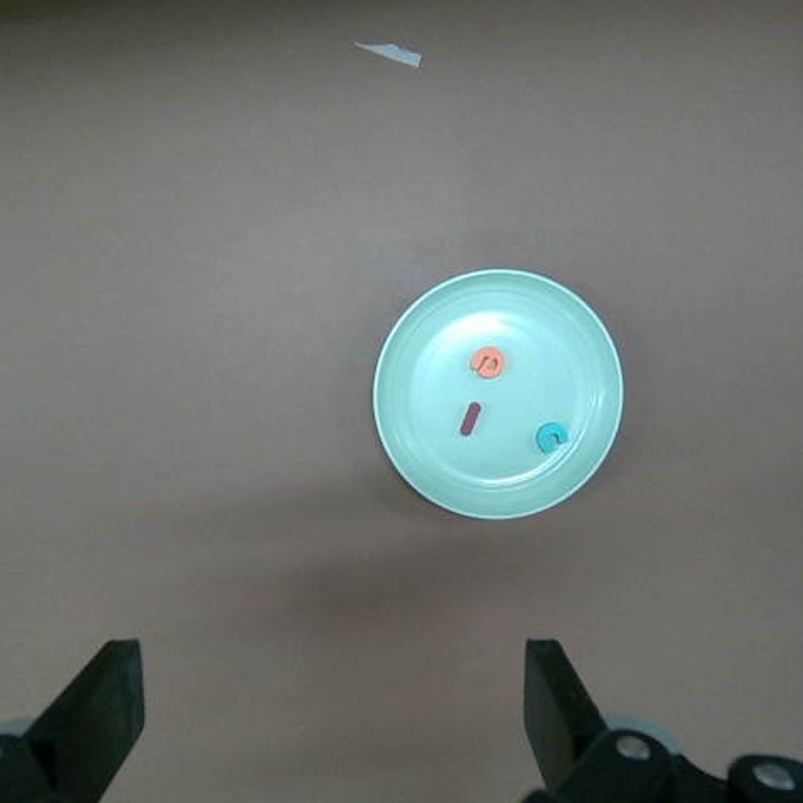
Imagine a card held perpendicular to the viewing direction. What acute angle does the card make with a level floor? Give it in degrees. 5
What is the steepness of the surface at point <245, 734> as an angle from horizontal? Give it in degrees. 0
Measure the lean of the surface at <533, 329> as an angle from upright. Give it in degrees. 82
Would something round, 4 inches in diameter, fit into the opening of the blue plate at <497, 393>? yes
